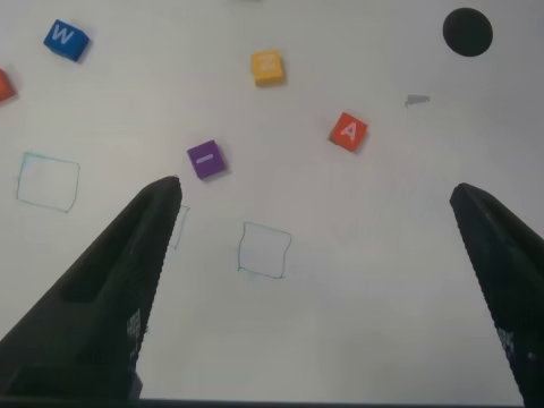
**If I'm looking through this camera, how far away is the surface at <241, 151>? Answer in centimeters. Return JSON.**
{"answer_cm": 38.9}

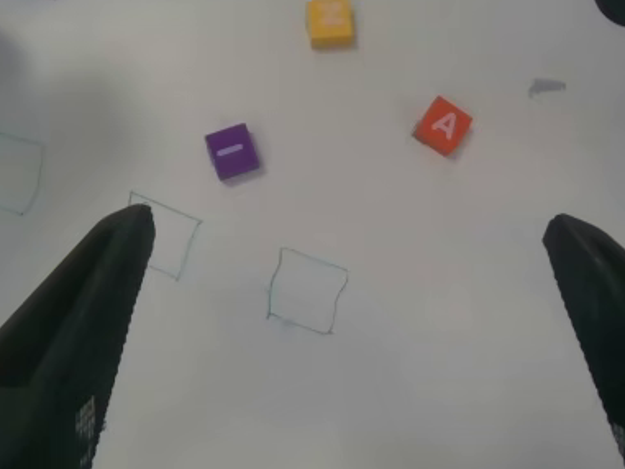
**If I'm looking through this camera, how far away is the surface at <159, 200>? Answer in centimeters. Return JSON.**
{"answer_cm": 36.9}

